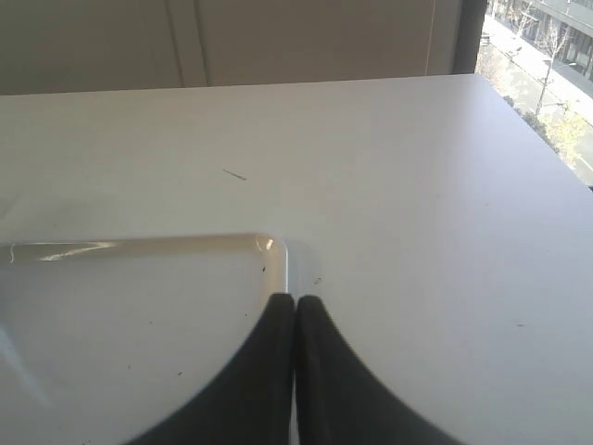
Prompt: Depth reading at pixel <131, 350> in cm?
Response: roughly 30.6 cm

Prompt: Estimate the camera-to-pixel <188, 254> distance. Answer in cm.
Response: roughly 38.3 cm

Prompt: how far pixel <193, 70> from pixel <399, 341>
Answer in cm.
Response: roughly 61.4 cm

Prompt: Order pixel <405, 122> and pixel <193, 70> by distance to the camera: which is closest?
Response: pixel <405, 122>

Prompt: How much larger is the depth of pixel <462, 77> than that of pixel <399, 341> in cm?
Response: roughly 37.4 cm

